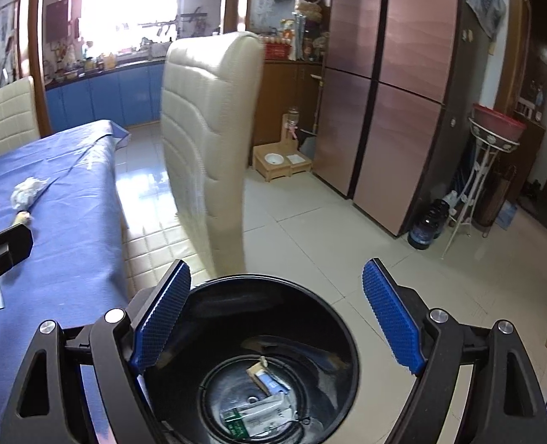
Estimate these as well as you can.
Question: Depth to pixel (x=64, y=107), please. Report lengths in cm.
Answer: 206.9cm.

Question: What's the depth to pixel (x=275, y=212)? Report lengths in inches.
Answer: 60.8in.

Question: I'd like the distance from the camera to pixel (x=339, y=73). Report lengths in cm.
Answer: 133.5cm.

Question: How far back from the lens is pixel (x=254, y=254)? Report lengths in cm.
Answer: 127.4cm.

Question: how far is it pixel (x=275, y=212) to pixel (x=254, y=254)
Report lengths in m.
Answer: 0.362m.

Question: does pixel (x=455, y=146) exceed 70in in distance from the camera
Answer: No.

